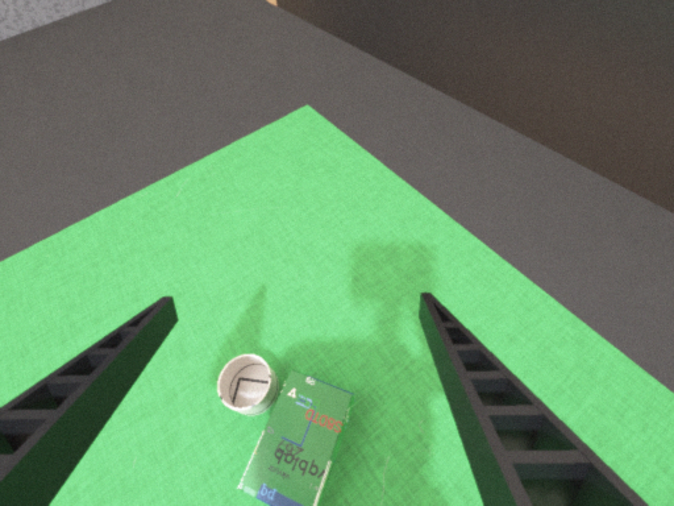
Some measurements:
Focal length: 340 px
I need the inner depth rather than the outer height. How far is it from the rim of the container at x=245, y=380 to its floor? 2.2 centimetres
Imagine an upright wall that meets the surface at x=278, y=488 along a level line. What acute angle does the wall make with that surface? 90 degrees
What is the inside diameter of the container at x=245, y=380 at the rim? 3.2 centimetres
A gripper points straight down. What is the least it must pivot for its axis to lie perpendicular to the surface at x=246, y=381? 0 degrees
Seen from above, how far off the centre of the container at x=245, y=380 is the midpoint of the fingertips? 5.2 centimetres
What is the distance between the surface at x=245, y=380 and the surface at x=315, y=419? 6.6 centimetres
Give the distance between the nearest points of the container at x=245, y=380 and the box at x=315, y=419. 0.9 centimetres
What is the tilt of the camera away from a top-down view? 33 degrees
